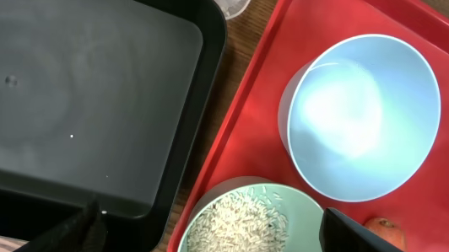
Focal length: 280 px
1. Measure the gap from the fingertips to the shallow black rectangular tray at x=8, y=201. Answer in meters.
0.191m.
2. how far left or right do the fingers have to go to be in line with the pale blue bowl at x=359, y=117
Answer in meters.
Right by 0.130m.
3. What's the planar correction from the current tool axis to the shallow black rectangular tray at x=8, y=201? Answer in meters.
Left by 0.154m; down by 0.069m.
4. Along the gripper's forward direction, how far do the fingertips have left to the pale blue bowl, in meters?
0.150m.
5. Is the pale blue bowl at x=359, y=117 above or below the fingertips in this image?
Above.
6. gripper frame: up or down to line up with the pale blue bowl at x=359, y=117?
Down.
